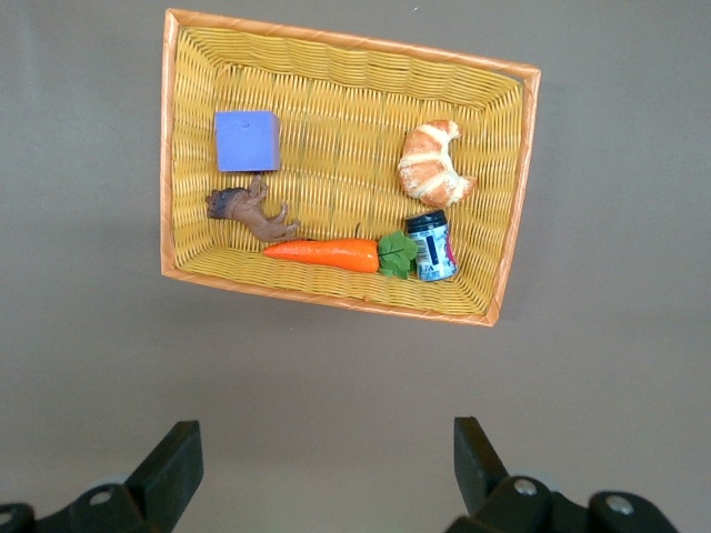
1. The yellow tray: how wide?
39.2 cm
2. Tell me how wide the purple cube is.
6.4 cm
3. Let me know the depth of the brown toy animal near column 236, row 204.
50.0 cm
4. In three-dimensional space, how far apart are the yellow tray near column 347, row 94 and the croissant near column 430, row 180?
14.3 cm
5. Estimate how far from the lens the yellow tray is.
50.3 cm
